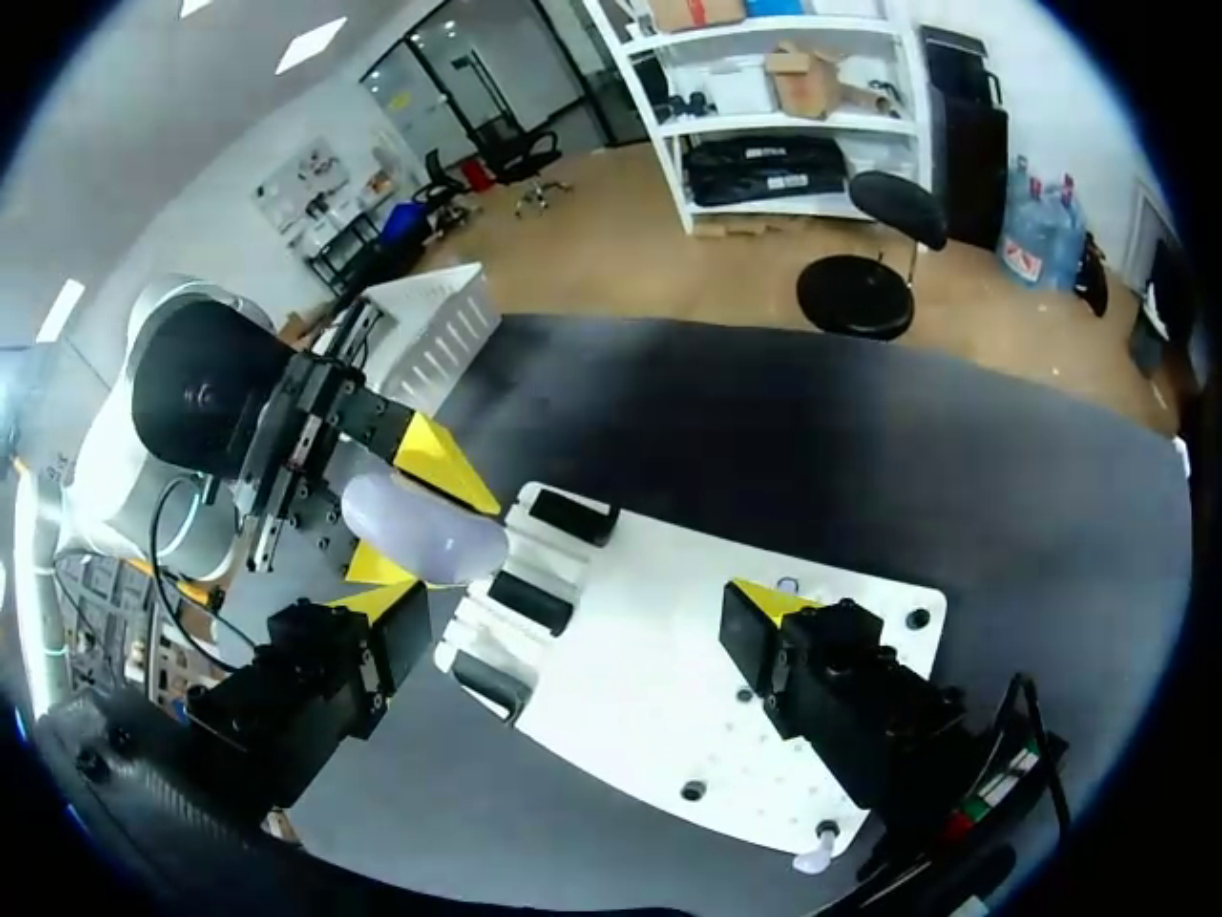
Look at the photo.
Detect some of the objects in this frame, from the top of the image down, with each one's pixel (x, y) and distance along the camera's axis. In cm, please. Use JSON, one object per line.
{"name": "black office chair", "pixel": [524, 157], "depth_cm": 258.9}
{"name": "black bag", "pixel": [730, 170], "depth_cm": 143.0}
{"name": "black office chair", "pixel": [440, 195], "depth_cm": 324.6}
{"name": "white metal shelf", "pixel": [833, 205], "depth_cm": 128.1}
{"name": "black office chair", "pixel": [854, 295], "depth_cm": 78.2}
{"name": "white plastic basket", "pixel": [432, 327], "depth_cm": 39.0}
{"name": "white board", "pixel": [640, 690], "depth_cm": 19.3}

